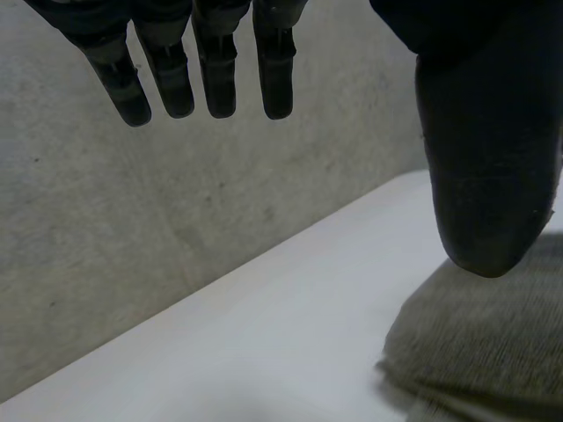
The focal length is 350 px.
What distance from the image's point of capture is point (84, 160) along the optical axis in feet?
1.873

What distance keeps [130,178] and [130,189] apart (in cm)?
2.0

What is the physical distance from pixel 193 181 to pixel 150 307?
24.5cm

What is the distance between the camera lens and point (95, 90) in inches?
22.93

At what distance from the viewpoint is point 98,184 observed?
581 millimetres

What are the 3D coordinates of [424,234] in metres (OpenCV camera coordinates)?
(0.226, 0.032, 0.548)

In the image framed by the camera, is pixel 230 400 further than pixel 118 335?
No

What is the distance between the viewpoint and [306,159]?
31.90 inches

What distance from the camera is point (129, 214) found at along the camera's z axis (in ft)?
1.987

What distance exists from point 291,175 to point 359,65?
37.7 centimetres

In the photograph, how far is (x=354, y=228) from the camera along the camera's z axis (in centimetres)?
68.9

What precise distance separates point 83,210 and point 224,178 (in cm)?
26.0

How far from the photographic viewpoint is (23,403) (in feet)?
1.565

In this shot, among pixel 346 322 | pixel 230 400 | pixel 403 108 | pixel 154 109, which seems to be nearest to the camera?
pixel 230 400

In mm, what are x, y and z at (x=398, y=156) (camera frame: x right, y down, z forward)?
(329, -165, 979)

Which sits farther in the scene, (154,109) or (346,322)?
(154,109)

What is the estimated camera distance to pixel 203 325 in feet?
1.626
